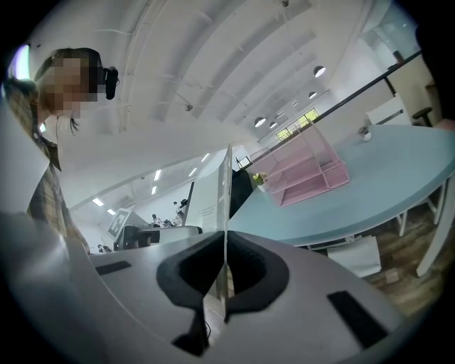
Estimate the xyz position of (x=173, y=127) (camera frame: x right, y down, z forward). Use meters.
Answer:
(-1.729, -1.646, 3.037)

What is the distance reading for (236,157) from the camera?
5891 millimetres

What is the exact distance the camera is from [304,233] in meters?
0.249

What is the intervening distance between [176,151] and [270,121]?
17.876 feet

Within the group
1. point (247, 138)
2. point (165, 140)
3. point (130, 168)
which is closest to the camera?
point (130, 168)

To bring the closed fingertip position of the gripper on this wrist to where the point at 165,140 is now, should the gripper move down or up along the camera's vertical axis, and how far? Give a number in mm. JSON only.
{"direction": "up", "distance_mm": 1185}

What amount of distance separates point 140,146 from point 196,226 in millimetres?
3278

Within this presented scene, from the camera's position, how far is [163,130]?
2800 millimetres

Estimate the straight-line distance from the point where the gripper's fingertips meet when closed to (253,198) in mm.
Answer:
761

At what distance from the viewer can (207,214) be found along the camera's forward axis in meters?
0.150

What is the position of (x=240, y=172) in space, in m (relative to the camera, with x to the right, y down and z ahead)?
(0.131, -0.068, 1.096)

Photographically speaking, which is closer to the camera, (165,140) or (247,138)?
(165,140)

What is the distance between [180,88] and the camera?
2.250m

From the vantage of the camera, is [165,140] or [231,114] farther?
[231,114]

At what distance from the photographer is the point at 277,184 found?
0.487 metres

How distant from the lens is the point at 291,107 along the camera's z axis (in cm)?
458.6

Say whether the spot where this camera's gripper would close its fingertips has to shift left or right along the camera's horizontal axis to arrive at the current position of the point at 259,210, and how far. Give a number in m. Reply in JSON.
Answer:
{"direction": "right", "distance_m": 0.188}

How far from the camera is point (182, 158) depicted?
3.286 meters

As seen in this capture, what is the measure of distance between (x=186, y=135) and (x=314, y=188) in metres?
3.829

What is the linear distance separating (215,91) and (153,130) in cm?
233.6

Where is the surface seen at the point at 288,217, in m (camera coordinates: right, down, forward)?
(0.231, 0.149, 0.367)

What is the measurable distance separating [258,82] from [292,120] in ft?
9.858

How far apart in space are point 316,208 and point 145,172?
10.952 ft

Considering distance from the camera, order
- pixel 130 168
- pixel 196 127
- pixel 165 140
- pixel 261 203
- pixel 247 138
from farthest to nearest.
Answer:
pixel 247 138, pixel 196 127, pixel 165 140, pixel 130 168, pixel 261 203

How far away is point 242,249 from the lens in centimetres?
8.2

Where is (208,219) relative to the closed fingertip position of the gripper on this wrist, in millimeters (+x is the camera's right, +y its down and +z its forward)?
(-21, 6, 40)

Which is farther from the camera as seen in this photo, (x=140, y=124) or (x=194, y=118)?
(x=194, y=118)
